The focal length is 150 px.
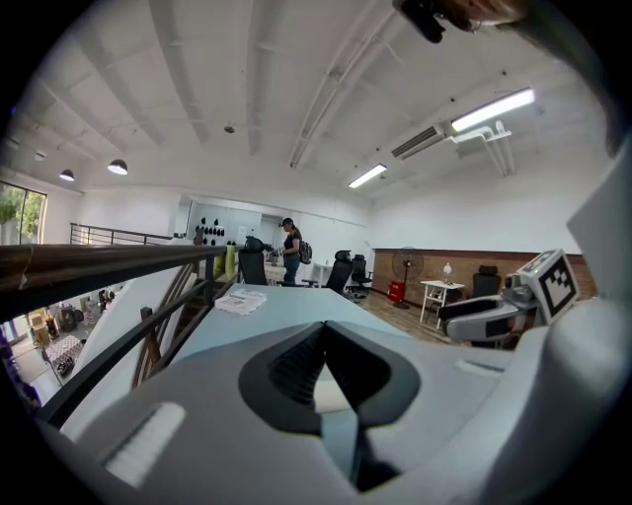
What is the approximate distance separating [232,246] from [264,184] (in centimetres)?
282.2

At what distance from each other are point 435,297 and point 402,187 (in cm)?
299.5

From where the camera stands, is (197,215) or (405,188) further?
(197,215)

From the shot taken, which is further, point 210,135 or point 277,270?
point 210,135

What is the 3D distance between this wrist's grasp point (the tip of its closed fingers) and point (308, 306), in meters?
0.735

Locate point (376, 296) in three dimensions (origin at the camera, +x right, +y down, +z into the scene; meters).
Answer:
(1.661, 1.293, 3.898)

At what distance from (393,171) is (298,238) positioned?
2.760 m

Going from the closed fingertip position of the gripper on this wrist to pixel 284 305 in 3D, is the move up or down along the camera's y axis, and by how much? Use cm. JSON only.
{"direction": "down", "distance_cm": 24.3}

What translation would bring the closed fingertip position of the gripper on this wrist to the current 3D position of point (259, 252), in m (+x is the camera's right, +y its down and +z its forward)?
(-0.676, -0.025, 1.522)

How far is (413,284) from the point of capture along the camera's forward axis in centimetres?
317.4

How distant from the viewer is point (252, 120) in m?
2.217

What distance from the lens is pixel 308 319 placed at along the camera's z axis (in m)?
0.629

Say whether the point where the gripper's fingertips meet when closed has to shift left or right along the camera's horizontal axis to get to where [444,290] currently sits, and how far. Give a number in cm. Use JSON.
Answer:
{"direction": "right", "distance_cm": 201.5}

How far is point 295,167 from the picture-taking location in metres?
3.633

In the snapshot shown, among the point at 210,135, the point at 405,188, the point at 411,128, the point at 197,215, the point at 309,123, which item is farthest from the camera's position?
the point at 197,215

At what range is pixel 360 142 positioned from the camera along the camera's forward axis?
255.9cm

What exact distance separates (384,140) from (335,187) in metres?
2.029

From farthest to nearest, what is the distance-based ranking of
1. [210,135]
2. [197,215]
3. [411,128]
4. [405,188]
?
1. [197,215]
2. [405,188]
3. [210,135]
4. [411,128]

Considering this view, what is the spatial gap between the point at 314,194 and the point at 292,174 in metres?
0.825

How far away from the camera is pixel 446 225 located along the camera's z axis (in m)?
2.522

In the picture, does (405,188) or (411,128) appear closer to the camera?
(411,128)

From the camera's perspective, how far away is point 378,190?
408.8 centimetres

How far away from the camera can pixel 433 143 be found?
1.529 meters

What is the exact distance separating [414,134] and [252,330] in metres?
3.269

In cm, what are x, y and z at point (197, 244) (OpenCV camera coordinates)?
(-286.1, -15.2, 295.3)

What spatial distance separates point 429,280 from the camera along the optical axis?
281.2cm

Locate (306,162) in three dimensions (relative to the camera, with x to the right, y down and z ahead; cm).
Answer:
(-28.8, -233.6, 356.4)
